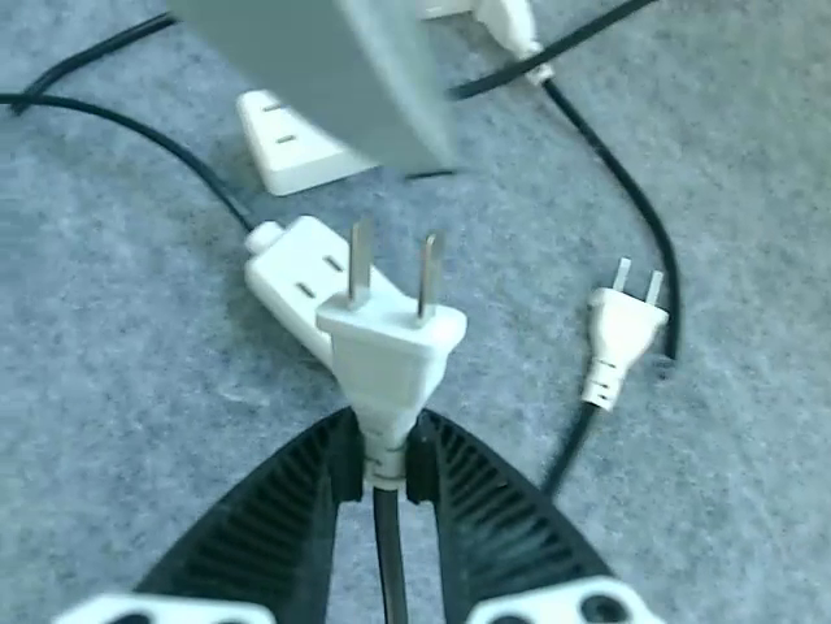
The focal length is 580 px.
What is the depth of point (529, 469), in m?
0.191
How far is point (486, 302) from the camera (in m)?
0.203
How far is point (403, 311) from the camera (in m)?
0.107
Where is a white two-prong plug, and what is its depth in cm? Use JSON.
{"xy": [625, 325], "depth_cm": 20.0}
